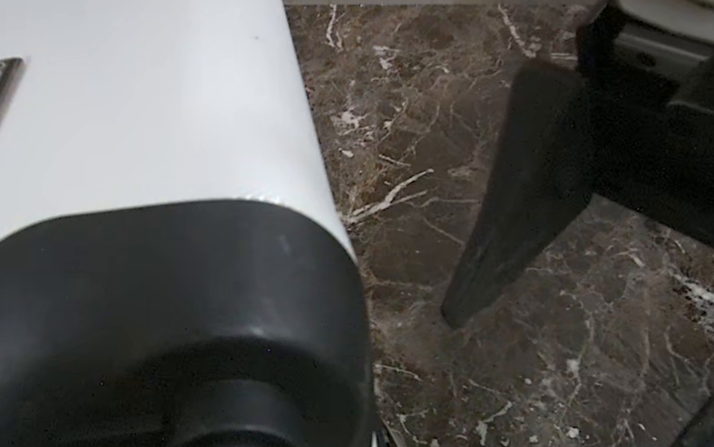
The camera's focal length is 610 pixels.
The camera is separated from the spot at pixel <199, 115> by 5.4 inches.
The camera is separated from the spot at pixel <251, 60> by 6.6 inches.
The camera is separated from the spot at pixel <652, 98> by 8.3 inches.
